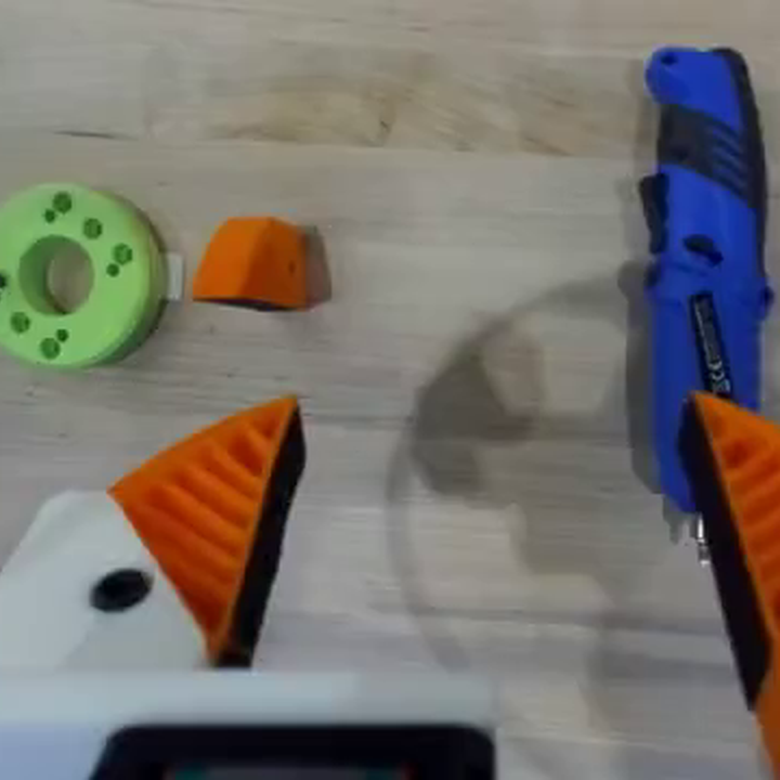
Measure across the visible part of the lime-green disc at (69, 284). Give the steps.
Real size ≈ 8.6 cm
Opposite edges: (69, 185), (69, 367)
Size in pixels = 367 − 185 = 182 px
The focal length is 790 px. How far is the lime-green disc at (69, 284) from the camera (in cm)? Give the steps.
Distance from the camera = focal length × real size ÷ size in pixels = 790 × 8.6 ÷ 182 = 37.3 cm
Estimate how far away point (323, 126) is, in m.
0.386
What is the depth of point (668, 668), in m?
0.384
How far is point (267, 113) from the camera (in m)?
0.388
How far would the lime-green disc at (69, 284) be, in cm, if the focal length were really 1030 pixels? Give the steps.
Distance from the camera = focal length × real size ÷ size in pixels = 1030 × 8.6 ÷ 182 = 48.7 cm
